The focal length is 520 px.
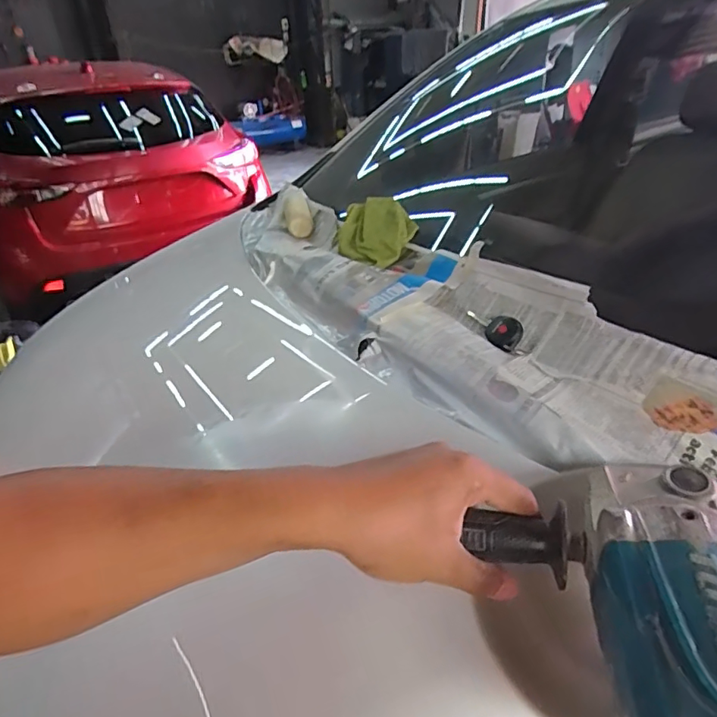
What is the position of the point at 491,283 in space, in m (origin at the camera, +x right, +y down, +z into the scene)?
(0.181, -0.103, 0.707)

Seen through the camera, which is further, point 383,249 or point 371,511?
point 383,249

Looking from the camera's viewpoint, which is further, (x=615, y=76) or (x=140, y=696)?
(x=615, y=76)

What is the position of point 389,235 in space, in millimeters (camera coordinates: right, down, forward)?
(50, -200, 843)

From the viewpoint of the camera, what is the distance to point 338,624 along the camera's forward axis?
428 millimetres

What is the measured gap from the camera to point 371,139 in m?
1.557

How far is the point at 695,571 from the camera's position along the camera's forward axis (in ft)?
0.801

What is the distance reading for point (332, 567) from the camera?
0.436 meters

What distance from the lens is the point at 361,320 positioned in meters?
0.723

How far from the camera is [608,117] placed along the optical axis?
6.338 ft

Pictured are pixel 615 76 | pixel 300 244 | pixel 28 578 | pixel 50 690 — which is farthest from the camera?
pixel 615 76

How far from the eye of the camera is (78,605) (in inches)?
11.14

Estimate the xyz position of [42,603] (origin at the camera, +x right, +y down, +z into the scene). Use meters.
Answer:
(-0.168, 0.130, 0.275)

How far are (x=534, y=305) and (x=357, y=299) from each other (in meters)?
0.246

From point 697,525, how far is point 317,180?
137.3 centimetres

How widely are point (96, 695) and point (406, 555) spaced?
346 millimetres

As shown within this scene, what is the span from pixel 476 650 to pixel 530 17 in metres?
1.659

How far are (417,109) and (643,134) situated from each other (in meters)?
1.021

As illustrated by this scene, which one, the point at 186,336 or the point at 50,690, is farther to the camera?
the point at 186,336

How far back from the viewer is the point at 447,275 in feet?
2.483

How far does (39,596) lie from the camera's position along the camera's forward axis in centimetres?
27.5

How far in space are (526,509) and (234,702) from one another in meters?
0.314

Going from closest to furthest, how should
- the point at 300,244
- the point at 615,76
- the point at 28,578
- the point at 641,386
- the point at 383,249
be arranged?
the point at 28,578 → the point at 641,386 → the point at 383,249 → the point at 300,244 → the point at 615,76
